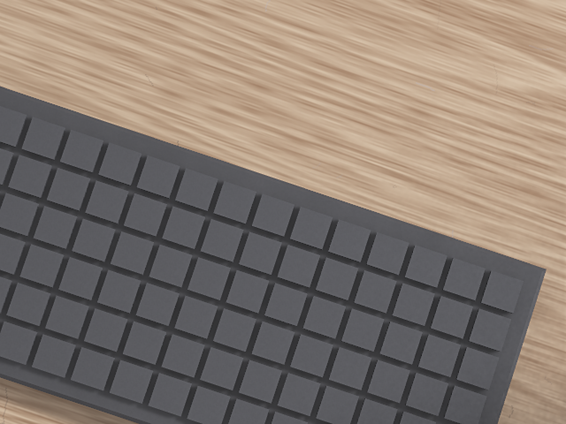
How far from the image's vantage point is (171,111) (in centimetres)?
84.3

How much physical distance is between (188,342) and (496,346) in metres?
0.145

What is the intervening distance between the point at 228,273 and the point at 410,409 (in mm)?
107

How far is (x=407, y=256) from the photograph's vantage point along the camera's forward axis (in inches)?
32.58

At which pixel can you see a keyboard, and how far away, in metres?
(235, 290), 0.820 metres

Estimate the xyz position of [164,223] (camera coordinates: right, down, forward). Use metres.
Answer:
(-0.056, 0.005, 0.824)

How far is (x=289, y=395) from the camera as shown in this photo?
81.6 centimetres

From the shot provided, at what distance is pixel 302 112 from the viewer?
2.775 ft

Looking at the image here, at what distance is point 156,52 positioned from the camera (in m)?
0.846

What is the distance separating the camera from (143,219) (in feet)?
2.693

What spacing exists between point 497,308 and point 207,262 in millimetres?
139

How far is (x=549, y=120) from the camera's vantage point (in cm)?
85.1

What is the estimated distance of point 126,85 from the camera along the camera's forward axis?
84.4 centimetres

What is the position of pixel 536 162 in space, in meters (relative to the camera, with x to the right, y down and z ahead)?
(0.123, -0.024, 0.849)
